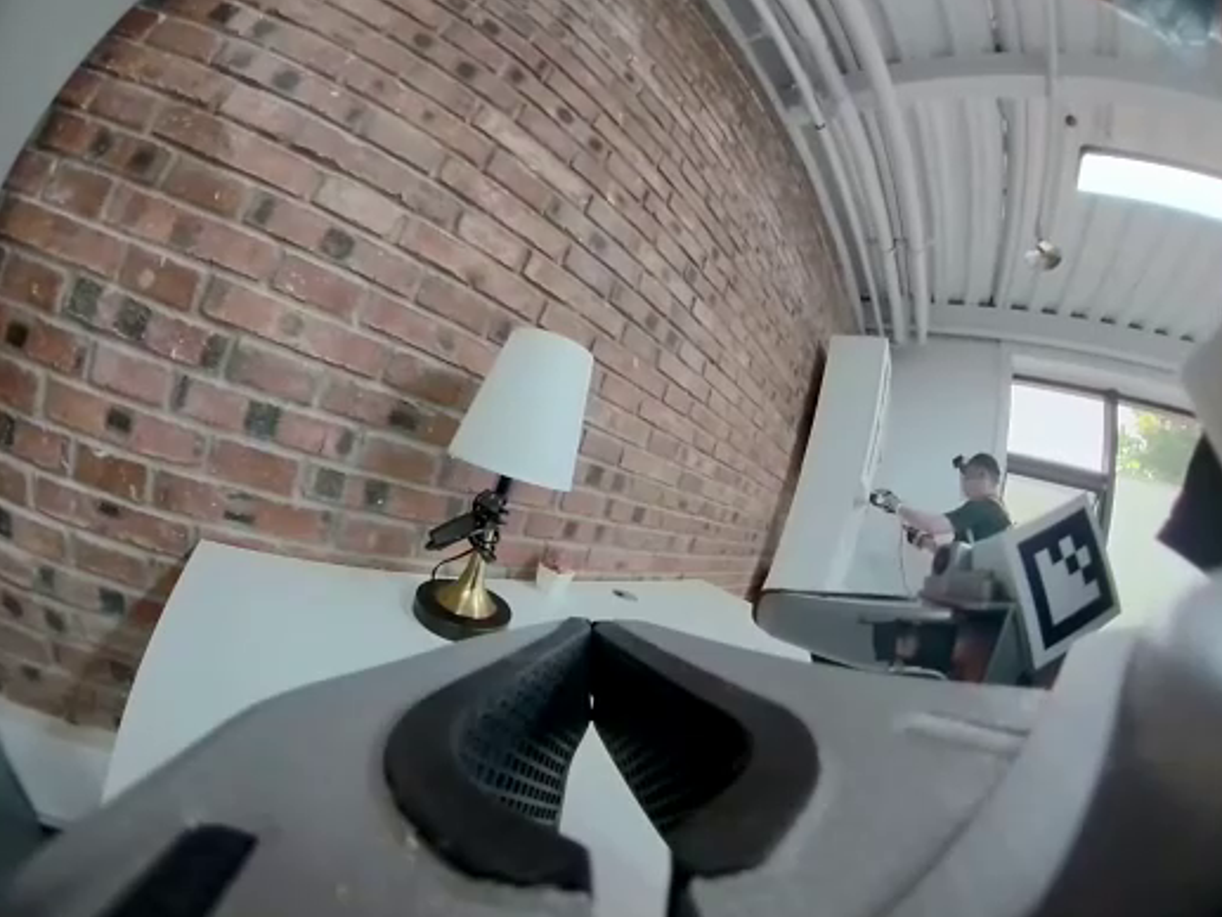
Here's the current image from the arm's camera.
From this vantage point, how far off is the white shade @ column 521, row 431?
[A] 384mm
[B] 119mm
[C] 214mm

A

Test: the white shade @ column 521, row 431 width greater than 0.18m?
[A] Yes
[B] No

B

